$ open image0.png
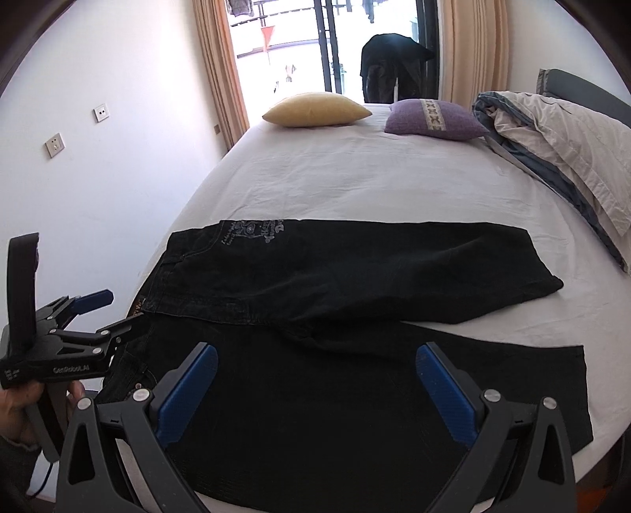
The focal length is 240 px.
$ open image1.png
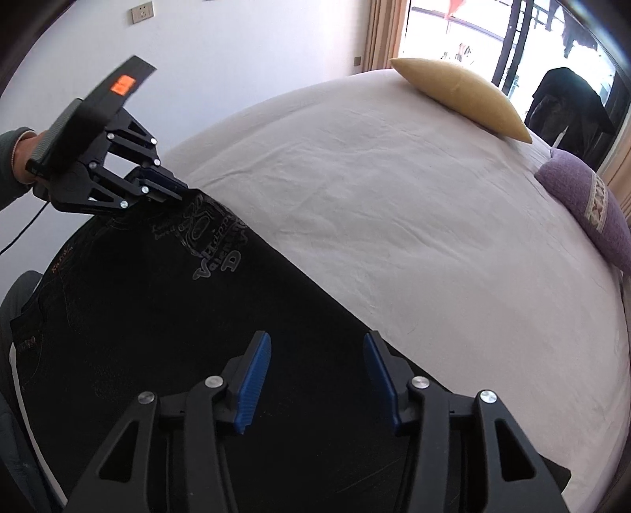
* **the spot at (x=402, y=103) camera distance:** 42.6 cm.
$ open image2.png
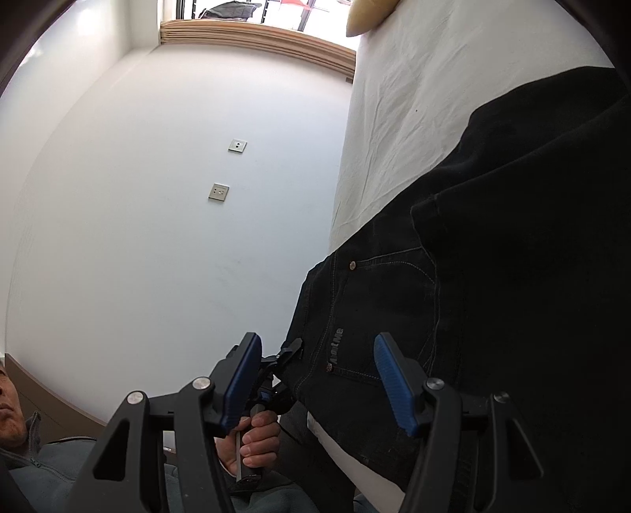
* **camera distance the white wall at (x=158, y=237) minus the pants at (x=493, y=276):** 90.4 cm.
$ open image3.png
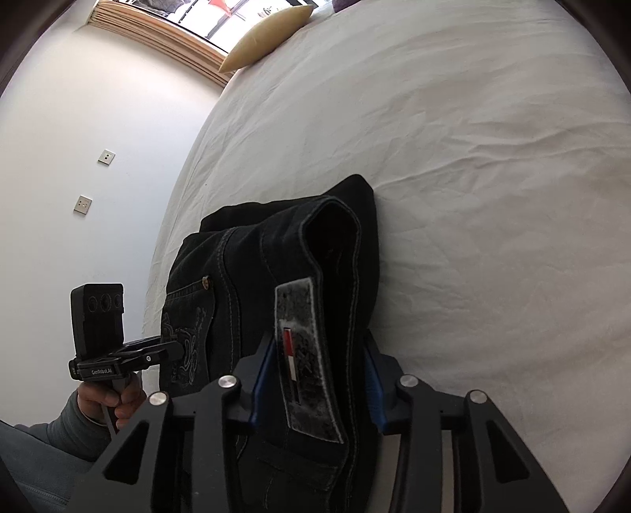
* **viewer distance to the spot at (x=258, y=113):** 32.5 cm.
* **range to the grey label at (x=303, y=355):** 9.7 cm.
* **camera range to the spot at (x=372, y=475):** 8.3 cm.
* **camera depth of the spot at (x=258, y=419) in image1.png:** 15.4 cm.
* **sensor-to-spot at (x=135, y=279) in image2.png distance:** 93.7 cm.
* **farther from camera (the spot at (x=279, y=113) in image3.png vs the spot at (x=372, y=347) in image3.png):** The spot at (x=279, y=113) in image3.png.
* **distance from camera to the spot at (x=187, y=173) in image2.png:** 112.3 cm.
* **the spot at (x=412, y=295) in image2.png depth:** 18.0 cm.
